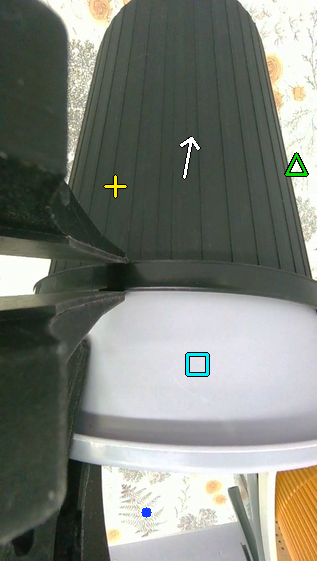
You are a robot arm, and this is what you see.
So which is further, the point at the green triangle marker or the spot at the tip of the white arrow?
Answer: point at the green triangle marker
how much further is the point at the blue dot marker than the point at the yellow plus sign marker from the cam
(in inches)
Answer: 16.6
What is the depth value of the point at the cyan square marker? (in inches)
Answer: 5.3
